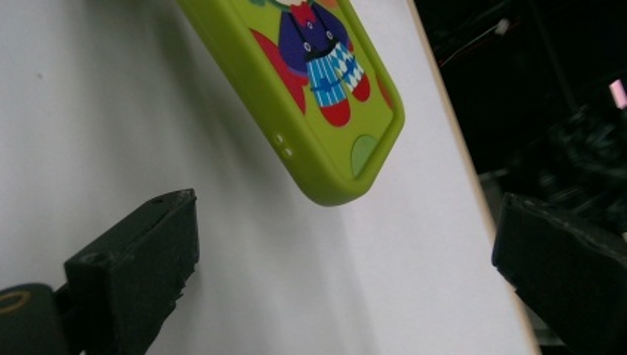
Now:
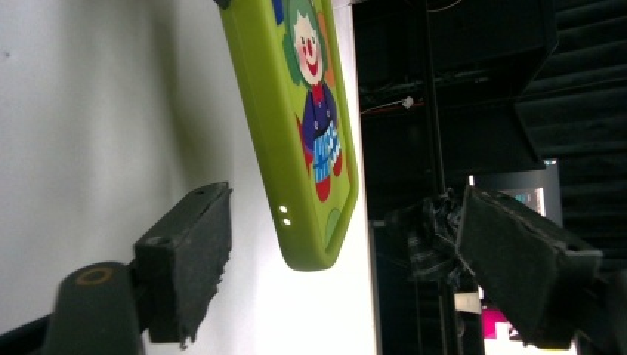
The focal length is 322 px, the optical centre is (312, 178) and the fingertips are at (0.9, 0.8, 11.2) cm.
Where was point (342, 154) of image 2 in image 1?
[368, 78]
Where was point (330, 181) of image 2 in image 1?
[349, 105]
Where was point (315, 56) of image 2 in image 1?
out of view
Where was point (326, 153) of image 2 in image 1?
[333, 76]
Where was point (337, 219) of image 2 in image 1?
[374, 147]
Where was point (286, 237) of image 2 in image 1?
[295, 169]
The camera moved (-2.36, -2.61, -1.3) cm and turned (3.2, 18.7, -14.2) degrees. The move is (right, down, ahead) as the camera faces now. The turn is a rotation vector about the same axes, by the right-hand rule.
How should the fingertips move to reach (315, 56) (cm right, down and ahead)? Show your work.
Match in image 1: out of view, so can't triangulate
Depth by eye ≈ 12.5 cm
Right of the camera = (x - centre x) · depth / focal length = (315 - 312) · 12.5 / 322 = 0.1 cm
Down from the camera = (y - centre y) · depth / focal length = (56 - 178) · 12.5 / 322 = -4.7 cm
From the fingertips = (right, down, depth) - fingertips = (0.1, -4.7, 12.5) - (0.9, 0.8, 11.2) = (-0.8, -5.5, 1.3) cm
Between the fingers? no
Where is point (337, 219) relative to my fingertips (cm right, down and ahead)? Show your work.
Match in image 1: (374, 147)
Lens distortion: small
Corrected for the turn = (374, 147) rotated by (-3.2, -18.7, 14.2) degrees = (272, 168)
Parallax in x = 272 - 337 = -65 px
Pixels from centre = 272 - 312 = -40 px
Depth = (focal length · move right - pixels from centre · move ahead) / parallax = (322 · (-2.36) - (-40) · (-1.3)) / (-65) = (-759.92 - 52) / (-65) = -811.92 / (-65) = 12.5 cm
Right of the camera = (x - centre x) · depth / focal length = (337 - 312) · 12.5 / 322 = 1.0 cm
Down from the camera = (y - centre y) · depth / focal length = (219 - 178) · 12.5 / 322 = 1.6 cm
From the fingertips = (right, down, depth) - fingertips = (1.0, 1.6, 12.5) - (0.9, 0.8, 11.2) = (0.1, 0.8, 1.3) cm
Between the fingers? maybe
